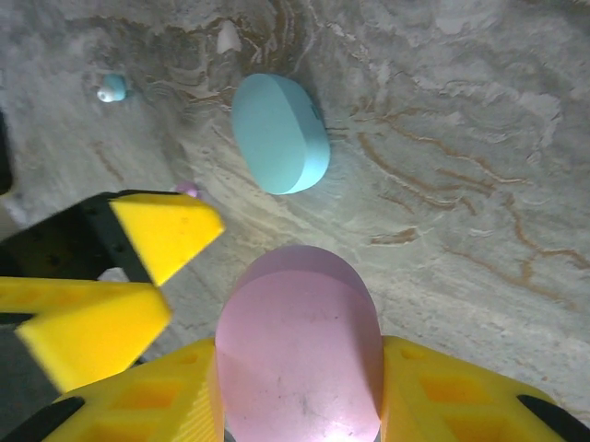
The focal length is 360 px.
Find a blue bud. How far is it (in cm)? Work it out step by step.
Pixel: (113, 87)
Endpoints: (100, 87), (124, 87)
Apparent size = 124 - 100 = 24 px
Physical size ≈ 1.8 cm
Depth = focal length × physical size / apparent size = 360 × 1.8 / 24 = 27.0 cm
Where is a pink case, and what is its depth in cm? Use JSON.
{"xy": [300, 342], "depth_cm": 8.0}
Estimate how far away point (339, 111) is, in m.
0.17
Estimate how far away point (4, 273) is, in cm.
15.8
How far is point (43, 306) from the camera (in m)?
0.11
